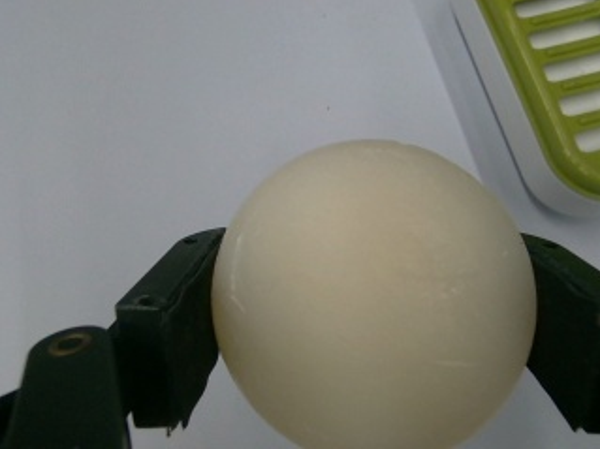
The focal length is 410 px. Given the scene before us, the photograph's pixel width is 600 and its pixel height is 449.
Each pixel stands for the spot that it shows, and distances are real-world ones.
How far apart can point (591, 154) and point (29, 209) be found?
242 mm

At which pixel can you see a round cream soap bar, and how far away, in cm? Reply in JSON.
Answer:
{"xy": [375, 288], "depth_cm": 6.2}

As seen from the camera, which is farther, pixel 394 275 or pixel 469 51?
pixel 469 51

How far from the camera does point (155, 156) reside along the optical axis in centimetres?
18.9

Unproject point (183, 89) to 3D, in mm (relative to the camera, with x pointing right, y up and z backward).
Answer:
(-55, 65, -198)

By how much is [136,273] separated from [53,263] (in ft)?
0.122

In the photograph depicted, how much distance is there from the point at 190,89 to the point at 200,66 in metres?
0.013

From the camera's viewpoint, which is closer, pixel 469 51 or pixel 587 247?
pixel 587 247

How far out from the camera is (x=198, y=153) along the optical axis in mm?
188

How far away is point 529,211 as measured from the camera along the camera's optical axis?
0.548ft

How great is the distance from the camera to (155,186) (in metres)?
0.185

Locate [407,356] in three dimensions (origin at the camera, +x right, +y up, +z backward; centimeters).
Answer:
(1.6, -2.0, -6.0)

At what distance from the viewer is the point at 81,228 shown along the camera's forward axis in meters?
0.183

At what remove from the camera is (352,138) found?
0.601ft

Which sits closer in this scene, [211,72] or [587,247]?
[587,247]

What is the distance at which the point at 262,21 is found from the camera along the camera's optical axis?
0.671 feet

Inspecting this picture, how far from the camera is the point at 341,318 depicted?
62mm
